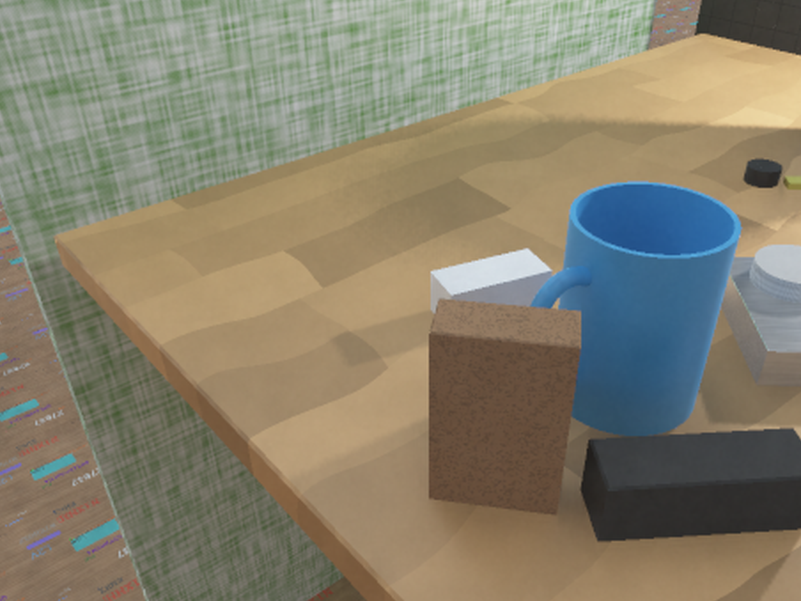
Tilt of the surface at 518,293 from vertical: 0°
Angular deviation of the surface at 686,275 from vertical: 0°
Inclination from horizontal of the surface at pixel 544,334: 1°
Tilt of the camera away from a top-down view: 57°
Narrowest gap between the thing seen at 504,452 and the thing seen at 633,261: 1.0 in
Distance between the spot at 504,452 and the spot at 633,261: 4.3 in
